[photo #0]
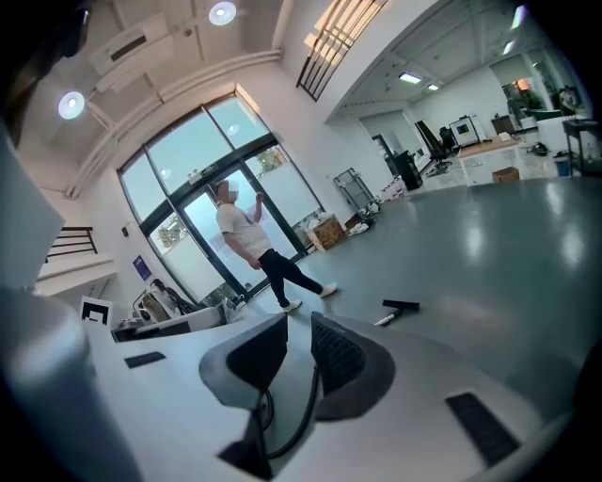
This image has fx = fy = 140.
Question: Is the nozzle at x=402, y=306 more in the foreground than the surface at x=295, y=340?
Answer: yes

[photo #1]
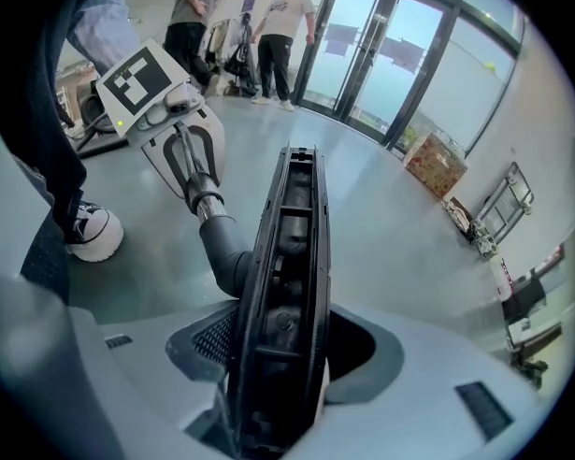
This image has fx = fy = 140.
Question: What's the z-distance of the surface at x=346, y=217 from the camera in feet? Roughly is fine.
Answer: 1 ft

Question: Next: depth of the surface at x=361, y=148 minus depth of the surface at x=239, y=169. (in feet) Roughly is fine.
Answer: 2 ft

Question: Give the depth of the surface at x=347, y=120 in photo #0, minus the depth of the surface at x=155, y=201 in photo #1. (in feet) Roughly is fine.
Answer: 9 ft

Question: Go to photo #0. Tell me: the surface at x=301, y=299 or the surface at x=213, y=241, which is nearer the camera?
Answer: the surface at x=301, y=299

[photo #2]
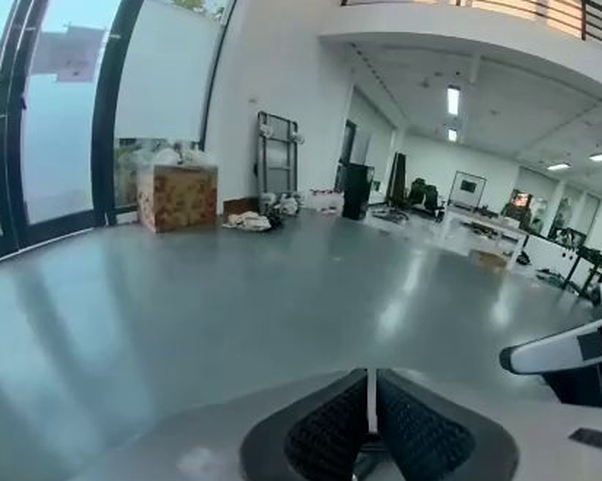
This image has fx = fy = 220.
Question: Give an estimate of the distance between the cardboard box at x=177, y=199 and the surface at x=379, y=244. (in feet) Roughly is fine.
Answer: 6 ft

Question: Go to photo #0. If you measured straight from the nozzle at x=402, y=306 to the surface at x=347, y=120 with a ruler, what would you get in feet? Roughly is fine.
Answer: 14 ft

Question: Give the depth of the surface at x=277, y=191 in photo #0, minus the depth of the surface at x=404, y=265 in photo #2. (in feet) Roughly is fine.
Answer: 4 ft

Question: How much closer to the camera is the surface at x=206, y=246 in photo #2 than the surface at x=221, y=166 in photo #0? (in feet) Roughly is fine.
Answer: 3 ft

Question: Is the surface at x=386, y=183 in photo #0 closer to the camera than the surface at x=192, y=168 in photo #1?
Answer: no

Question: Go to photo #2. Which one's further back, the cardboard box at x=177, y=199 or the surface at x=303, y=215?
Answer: the surface at x=303, y=215

